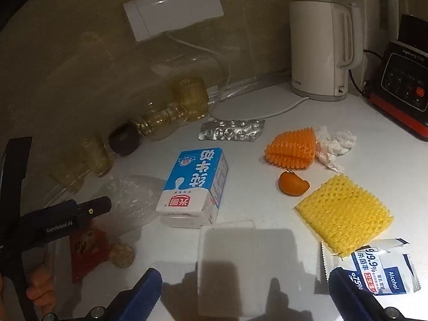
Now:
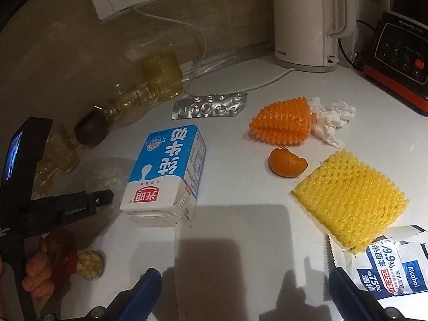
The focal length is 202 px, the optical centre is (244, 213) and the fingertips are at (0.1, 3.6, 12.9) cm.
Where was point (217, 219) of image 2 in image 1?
[234, 225]
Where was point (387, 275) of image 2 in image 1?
[369, 278]
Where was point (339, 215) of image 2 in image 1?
[329, 226]
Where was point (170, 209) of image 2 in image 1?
[199, 214]
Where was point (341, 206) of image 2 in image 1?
[333, 219]
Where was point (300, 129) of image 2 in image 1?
[305, 156]
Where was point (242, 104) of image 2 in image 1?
[260, 130]
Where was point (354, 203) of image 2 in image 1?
[343, 217]
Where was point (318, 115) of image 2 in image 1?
[322, 144]
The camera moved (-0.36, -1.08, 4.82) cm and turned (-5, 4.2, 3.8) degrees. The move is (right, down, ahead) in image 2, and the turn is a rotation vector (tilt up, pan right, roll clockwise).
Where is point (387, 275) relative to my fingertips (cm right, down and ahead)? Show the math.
Same point in image 1: (369, 278)
Lens distortion: too large to triangulate
Estimated depth ≈ 13.4 cm
Right of the camera ≈ 12.1 cm
Down from the camera ≈ 5.3 cm
Offset = (right, down, depth) − fingertips = (12.1, 5.3, 13.4) − (0.1, 3.6, 12.9) = (12.0, 1.7, 0.5) cm
Between the fingers? no
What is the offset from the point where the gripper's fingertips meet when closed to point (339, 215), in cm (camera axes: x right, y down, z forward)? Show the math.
Same point in image 1: (329, 226)
Lens distortion: small
Corrected for the turn = (329, 226) rotated by (5, -4.2, -3.8) degrees = (312, 203)
Shift in x = 312 − 339 = -27 px
Pixels from centre = 312 − 244 = 68 px
Depth = (focal length × move right − pixels from centre × move ahead) / shift = (202 × (-0.36) − 68 × 4.82) / (-27) = (-72.72 − 327.76) / (-27) = -400.48 / (-27) = 14.8 cm
Right of the camera ≈ 7.5 cm
Down from the camera ≈ 0.1 cm
Offset = (right, down, depth) − fingertips = (7.5, 0.1, 14.8) − (0.1, 3.6, 12.9) = (7.4, -3.5, 1.9) cm
Between the fingers? no
